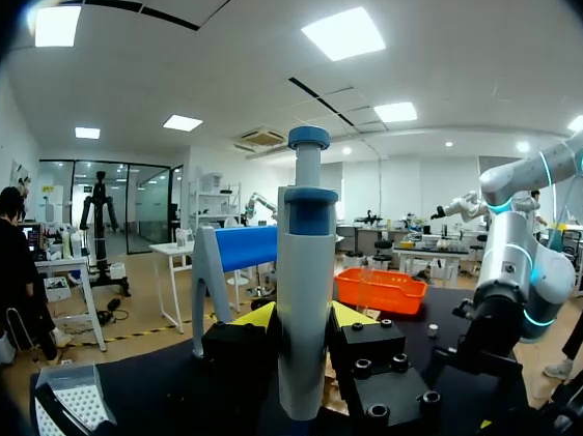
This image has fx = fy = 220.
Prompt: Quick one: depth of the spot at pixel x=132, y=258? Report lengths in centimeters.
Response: It's about 399.7 cm away.

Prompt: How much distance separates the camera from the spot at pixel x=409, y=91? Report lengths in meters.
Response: The spot at pixel x=409, y=91 sits about 2.180 m away.

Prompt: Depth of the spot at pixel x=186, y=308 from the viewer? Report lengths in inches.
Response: Depth: 82.9 in.

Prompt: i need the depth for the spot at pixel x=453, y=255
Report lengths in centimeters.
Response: The spot at pixel x=453, y=255 sits about 140.6 cm away.

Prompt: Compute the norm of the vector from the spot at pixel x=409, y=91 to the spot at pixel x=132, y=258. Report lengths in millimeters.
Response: 5994 mm

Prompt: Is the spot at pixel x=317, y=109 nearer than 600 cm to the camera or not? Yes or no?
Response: Yes

